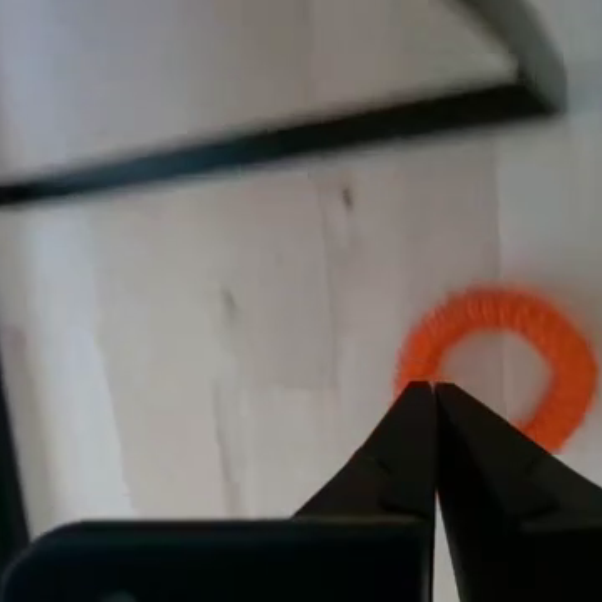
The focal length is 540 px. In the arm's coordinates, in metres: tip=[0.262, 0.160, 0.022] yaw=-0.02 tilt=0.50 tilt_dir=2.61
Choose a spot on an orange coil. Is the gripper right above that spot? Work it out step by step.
Orange coil: pixel (477, 310)
Going straight down, the gripper lands at: (468, 371)
Offset right in the image ≈ 0.003 m
Offset up in the image ≈ 0.016 m
Image right, in the arm's axes = (cos(yaw), sin(yaw)) = (cos(-0.02), sin(-0.02)) = (1.000, -0.020)
Image up, in the arm's axes = (-sin(yaw), cos(yaw)) = (0.020, 1.000)
Move = offset right × image right + offset up × image up = 0.003 × (1.000, -0.020) + 0.016 × (0.020, 1.000) = (0.003, 0.016) m
Target = tip + move = (0.262, 0.160) + (0.003, 0.016) = (0.265, 0.176) m
Distance to move = √(0.003² + 0.016²) = 0.016 m
Lined up (within 0.02 m)? 0.016 < 0.02, so yes
